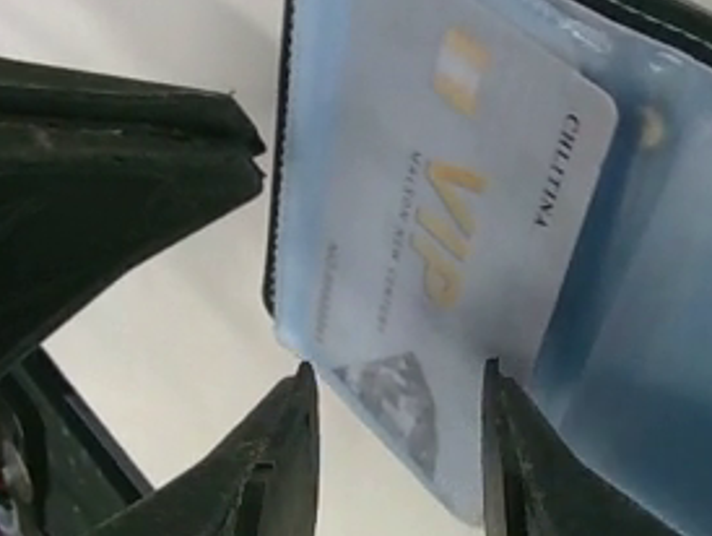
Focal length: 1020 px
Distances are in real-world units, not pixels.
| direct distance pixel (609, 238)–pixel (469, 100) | 2.9 centimeters. |
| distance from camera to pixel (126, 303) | 31.4 centimeters. |
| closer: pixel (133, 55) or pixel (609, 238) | Pixel (609, 238). |
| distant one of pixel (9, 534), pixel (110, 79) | Pixel (9, 534). |
